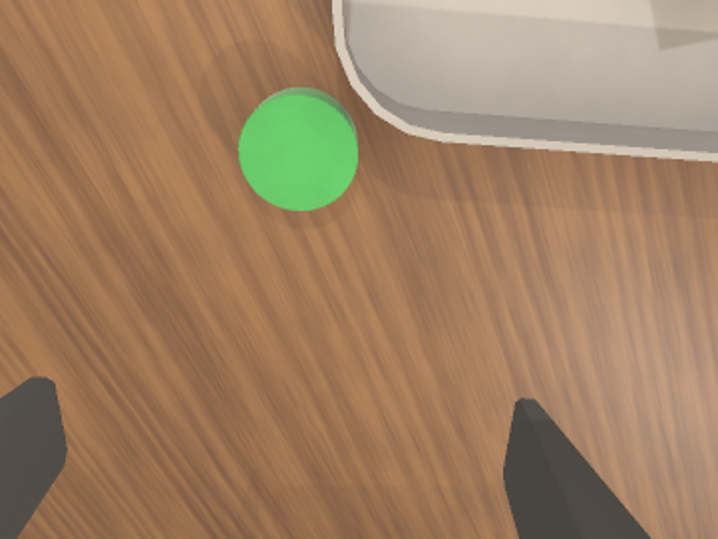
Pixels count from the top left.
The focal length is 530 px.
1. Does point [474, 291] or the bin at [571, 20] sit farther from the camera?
point [474, 291]
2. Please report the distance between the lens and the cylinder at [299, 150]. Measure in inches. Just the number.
10.2
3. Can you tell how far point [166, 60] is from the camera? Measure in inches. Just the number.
10.3
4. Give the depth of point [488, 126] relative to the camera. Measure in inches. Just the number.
9.6
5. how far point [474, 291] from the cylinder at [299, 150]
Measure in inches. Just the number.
5.5
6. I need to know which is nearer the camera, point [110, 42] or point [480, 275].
point [110, 42]
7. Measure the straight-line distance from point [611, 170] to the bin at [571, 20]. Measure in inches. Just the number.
3.3
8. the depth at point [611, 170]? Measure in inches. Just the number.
11.5
